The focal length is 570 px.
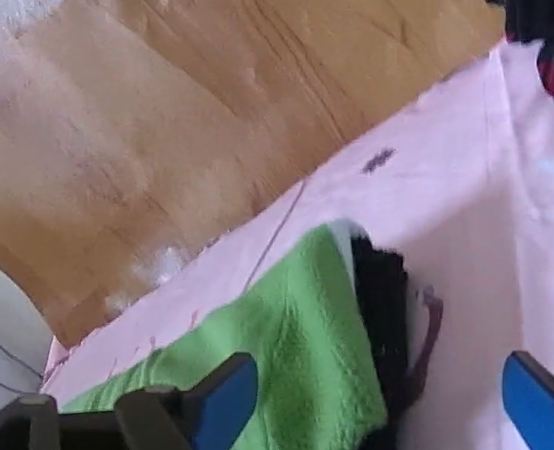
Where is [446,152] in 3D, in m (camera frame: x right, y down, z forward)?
(0.105, -0.047, 0.350)

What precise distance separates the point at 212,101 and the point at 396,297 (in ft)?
1.119

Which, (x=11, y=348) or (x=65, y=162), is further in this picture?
(x=11, y=348)

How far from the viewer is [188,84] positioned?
1.737 feet

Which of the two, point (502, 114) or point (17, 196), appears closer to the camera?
point (502, 114)

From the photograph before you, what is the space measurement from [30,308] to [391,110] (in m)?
0.629

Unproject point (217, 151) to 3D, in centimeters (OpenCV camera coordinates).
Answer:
(-5.9, -7.1, 55.9)

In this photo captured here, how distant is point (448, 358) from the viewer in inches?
8.34

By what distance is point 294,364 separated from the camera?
0.712 ft

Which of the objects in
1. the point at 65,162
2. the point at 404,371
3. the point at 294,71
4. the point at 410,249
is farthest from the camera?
the point at 65,162

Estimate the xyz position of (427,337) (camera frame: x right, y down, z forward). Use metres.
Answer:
(0.062, 0.047, 0.232)

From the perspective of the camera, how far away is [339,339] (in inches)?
7.98

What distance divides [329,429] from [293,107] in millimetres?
369

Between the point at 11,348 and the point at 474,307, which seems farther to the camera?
the point at 11,348

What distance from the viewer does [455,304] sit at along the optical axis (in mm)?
231

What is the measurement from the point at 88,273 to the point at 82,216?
0.283ft

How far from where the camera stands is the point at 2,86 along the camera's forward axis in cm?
59.3

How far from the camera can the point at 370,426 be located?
7.18 inches

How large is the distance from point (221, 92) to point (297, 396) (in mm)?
374

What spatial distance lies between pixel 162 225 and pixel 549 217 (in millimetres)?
475

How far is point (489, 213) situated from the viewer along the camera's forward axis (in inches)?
10.25

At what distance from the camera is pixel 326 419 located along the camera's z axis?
189 mm

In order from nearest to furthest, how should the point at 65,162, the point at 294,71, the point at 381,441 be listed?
the point at 381,441 → the point at 294,71 → the point at 65,162
